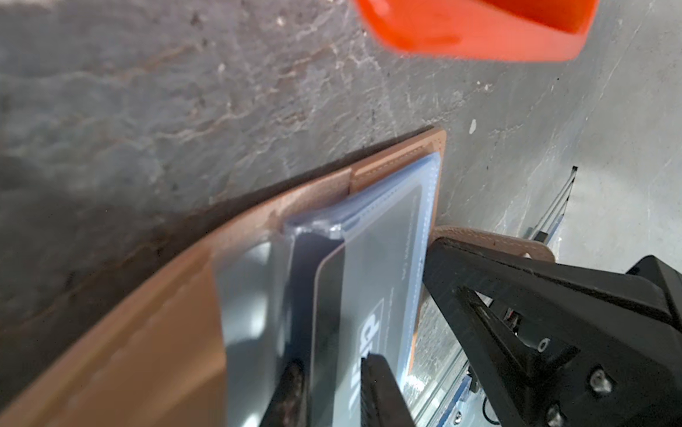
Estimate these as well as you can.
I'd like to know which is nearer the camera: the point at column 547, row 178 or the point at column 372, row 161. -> the point at column 372, row 161
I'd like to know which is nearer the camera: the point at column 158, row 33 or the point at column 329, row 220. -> the point at column 158, row 33
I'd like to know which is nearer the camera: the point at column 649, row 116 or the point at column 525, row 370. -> the point at column 525, row 370
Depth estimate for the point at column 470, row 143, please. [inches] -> about 6.8in
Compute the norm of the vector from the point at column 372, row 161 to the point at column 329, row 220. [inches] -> about 1.0in
